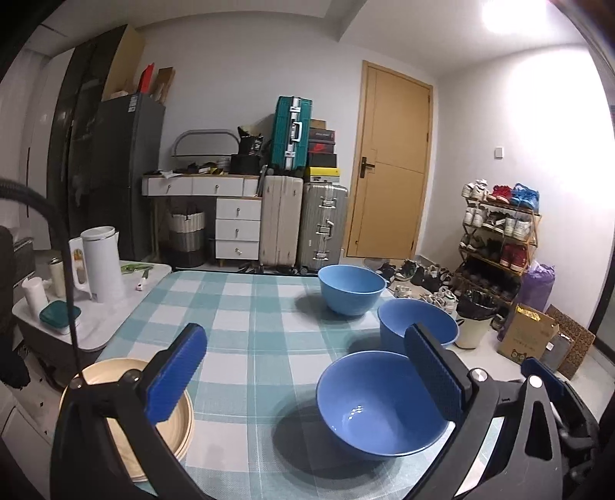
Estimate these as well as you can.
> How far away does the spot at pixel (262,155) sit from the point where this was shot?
177.7cm
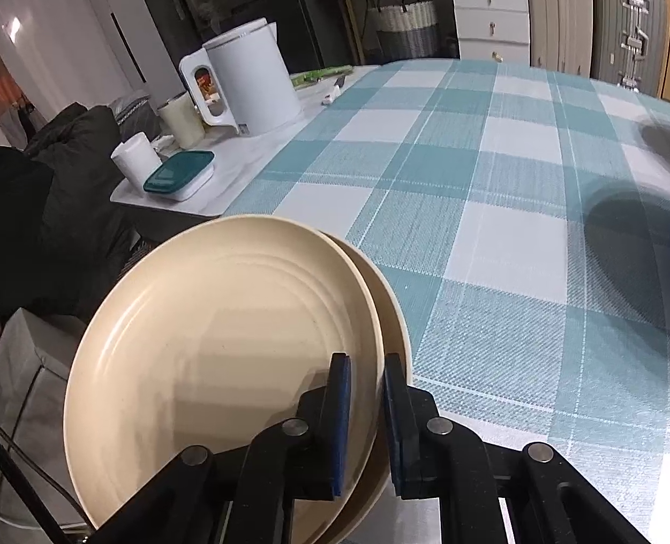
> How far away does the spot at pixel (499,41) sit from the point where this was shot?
108.8cm
